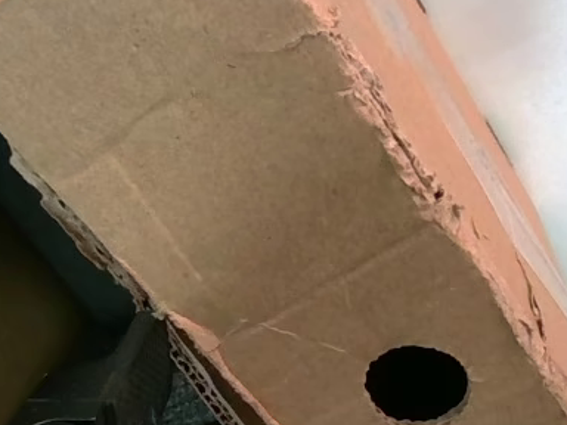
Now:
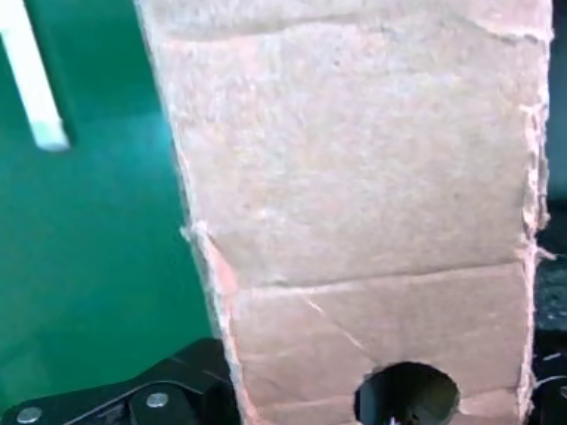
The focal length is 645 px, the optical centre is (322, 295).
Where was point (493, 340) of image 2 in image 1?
moved
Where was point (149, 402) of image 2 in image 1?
on the gripper
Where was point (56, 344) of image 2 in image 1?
out of view
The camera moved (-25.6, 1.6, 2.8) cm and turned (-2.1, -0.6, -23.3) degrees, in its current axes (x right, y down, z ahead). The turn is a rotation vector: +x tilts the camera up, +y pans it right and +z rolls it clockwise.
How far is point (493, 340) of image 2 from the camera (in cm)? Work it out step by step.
In image 1: it moved, so can't triangulate
Estimated depth ≈ 11.1 cm
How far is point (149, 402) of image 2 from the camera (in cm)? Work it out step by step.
In image 1: it moves with the camera, so can't triangulate
Estimated depth ≈ 12.2 cm
